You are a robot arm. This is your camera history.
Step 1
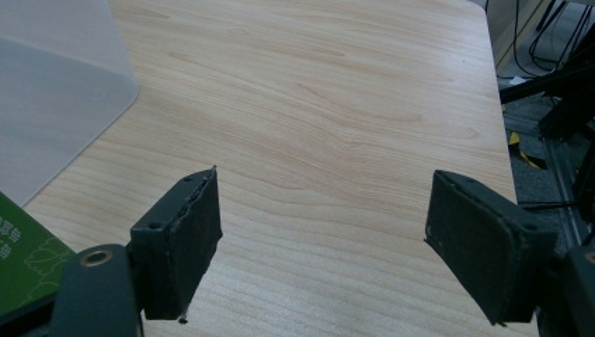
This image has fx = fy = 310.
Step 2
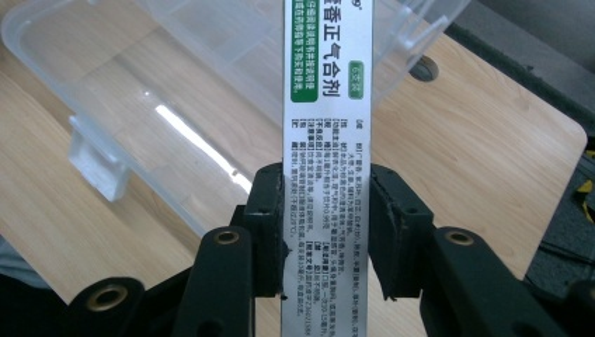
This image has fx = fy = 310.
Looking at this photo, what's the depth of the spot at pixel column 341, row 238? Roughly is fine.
That's 10 cm.
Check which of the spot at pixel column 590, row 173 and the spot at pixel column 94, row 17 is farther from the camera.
The spot at pixel column 590, row 173.
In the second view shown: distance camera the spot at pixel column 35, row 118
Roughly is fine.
That's 36 cm.
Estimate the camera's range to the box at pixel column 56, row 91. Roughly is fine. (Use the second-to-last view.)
Somewhere near 22 cm.
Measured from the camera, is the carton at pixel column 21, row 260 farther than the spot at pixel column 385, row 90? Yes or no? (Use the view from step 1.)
No
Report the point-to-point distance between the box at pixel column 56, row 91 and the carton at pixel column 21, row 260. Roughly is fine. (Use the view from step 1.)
About 18 cm apart.
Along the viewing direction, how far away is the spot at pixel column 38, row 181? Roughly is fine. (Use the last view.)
That's 34 cm.
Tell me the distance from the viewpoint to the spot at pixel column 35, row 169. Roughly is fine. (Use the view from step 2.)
About 34 cm.
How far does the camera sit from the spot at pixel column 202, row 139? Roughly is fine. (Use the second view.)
I'd say 38 cm.
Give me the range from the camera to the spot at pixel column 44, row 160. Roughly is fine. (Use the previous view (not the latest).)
Close to 18 cm.
